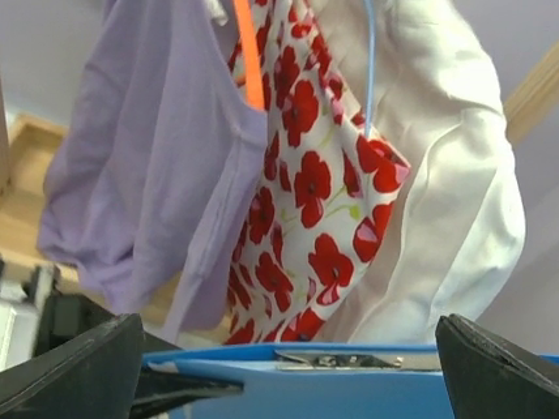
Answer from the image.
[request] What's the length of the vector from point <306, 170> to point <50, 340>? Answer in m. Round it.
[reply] 0.28m
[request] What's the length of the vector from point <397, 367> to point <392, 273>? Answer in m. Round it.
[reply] 0.16m
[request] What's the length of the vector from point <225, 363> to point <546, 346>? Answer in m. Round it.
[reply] 0.43m
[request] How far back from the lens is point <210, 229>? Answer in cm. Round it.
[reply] 41cm
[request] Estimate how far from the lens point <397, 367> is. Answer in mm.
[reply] 268mm
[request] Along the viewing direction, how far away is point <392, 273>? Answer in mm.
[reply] 420mm
